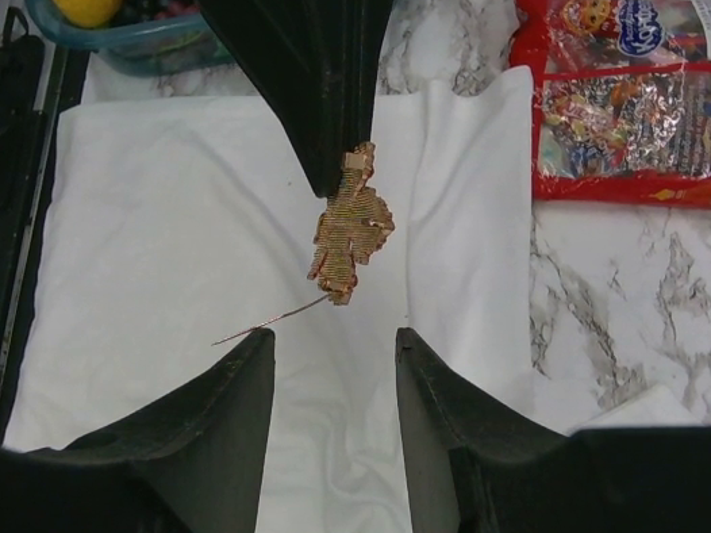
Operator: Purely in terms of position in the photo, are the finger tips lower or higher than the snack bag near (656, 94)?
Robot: Lower.
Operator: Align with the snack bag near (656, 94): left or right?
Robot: Right.
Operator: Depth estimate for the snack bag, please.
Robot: 42.0cm.
